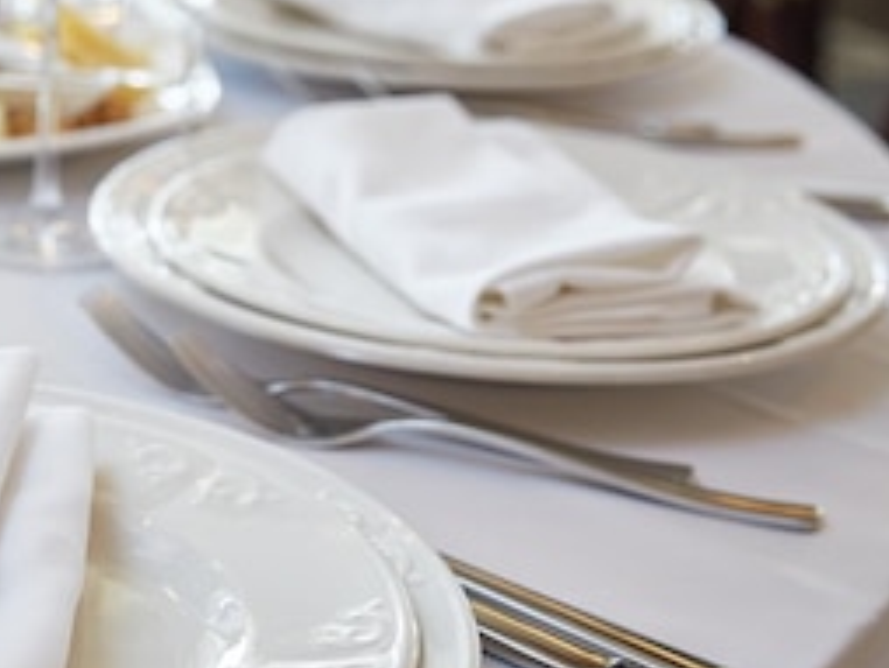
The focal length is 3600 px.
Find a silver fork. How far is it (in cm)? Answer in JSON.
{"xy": [484, 442], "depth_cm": 108.8}
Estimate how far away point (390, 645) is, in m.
0.905
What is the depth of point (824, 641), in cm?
98.1
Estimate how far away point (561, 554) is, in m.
1.033
